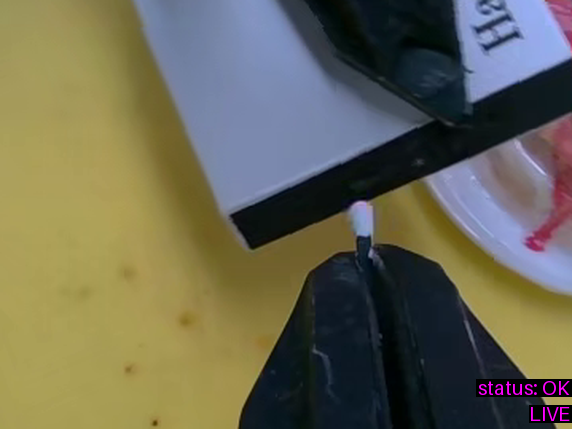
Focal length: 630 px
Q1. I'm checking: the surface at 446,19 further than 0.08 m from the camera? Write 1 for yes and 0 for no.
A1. 1

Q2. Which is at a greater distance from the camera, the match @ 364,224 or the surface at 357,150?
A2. The surface at 357,150.

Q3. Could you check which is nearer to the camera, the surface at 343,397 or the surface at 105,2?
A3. The surface at 343,397.

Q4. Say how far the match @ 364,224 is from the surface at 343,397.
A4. 0.045 m.

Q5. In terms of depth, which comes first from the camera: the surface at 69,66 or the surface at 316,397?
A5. The surface at 316,397.

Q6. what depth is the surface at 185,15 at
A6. 0.149 m.

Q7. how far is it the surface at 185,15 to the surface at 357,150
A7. 0.053 m.

